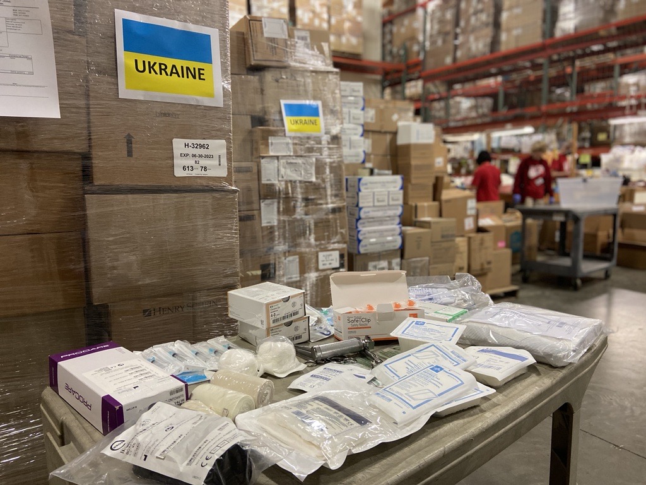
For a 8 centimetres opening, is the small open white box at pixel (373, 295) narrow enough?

No

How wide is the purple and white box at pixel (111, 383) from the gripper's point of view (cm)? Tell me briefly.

Something like 13.9 centimetres.

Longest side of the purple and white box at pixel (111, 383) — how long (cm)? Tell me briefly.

Around 21.5 centimetres long.

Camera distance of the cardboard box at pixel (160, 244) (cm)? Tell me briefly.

Somewhere near 144.1 centimetres.

